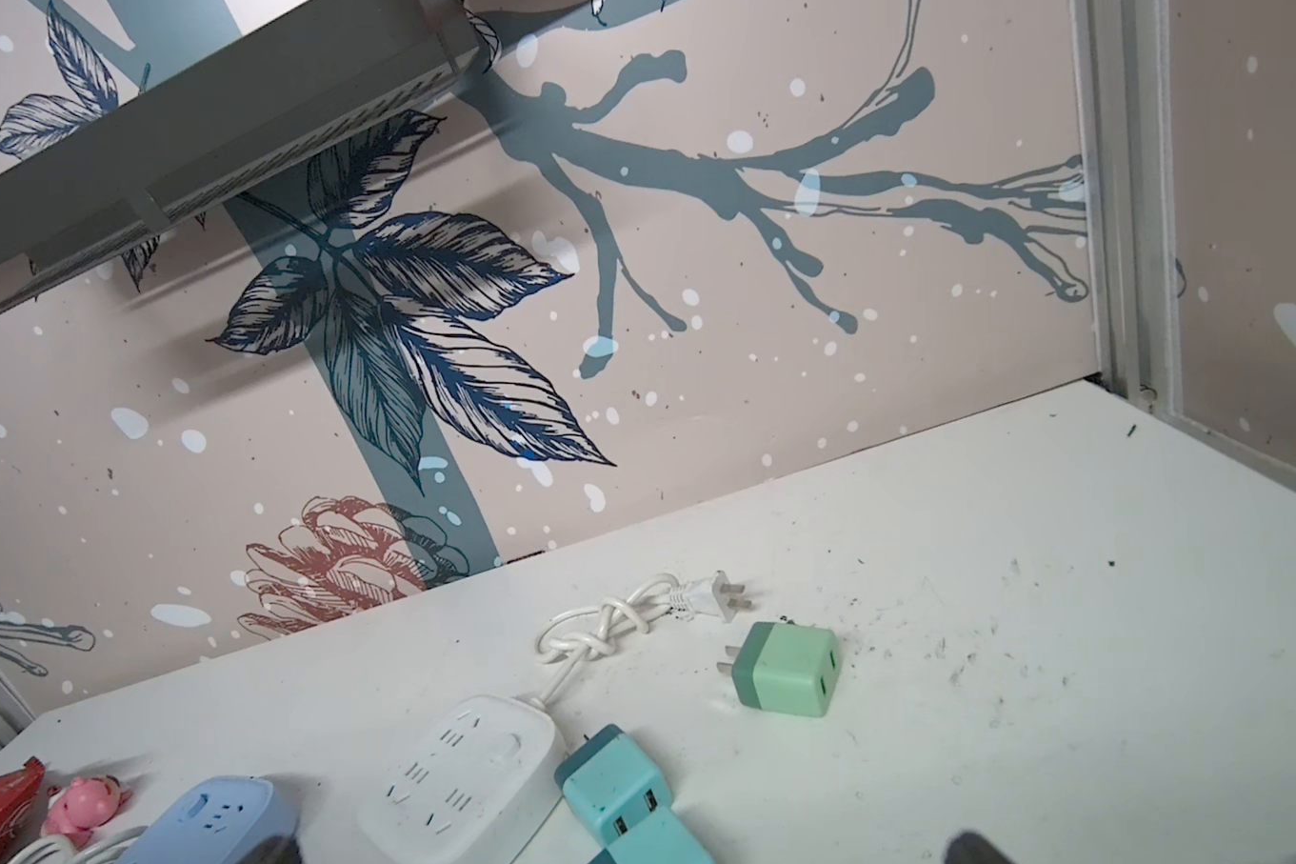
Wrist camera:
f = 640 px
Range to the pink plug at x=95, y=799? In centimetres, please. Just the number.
47.6
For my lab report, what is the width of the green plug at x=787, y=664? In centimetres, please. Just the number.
5.3
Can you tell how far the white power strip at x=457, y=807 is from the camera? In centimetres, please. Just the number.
32.1
